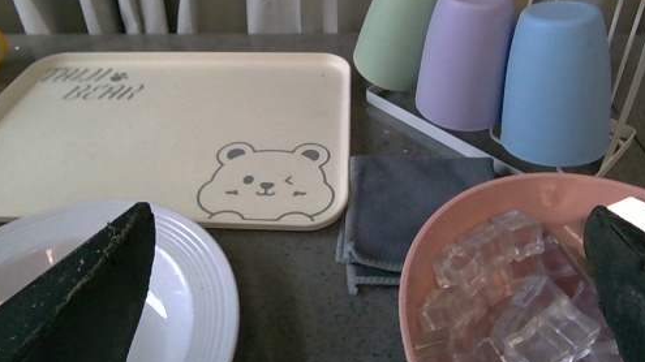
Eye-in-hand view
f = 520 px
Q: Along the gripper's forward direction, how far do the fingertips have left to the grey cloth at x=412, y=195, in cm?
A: 24.8 cm.
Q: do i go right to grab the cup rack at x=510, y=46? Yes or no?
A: Yes
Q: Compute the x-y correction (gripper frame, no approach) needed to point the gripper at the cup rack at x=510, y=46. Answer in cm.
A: The alignment correction needed for the cup rack at x=510, y=46 in the gripper frame is 12.7 cm to the right and 8.7 cm down.
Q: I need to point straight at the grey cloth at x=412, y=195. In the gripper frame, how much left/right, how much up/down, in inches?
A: It's 2.3 in to the right and 8.0 in down in the gripper's frame.
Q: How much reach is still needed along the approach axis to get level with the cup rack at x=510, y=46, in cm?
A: That'd be 28.1 cm.
